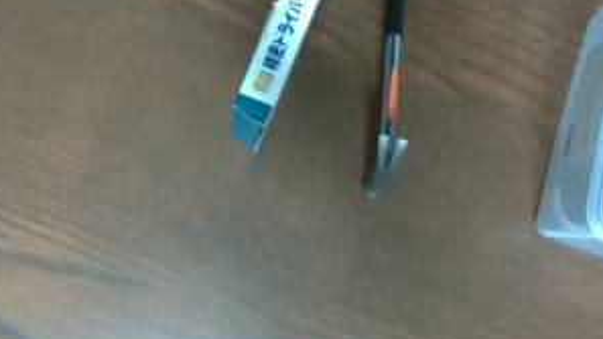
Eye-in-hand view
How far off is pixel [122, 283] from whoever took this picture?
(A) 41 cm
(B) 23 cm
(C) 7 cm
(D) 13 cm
(A)
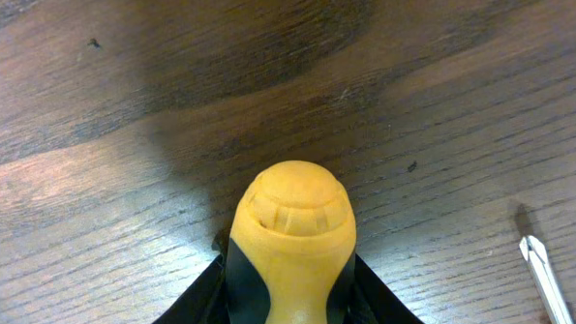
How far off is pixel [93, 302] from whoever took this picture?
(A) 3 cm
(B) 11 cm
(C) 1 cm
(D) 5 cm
(B)
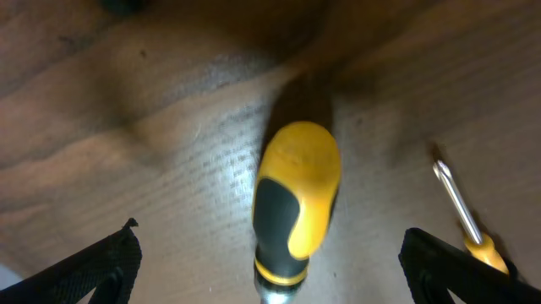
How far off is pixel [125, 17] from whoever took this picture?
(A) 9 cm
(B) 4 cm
(A)
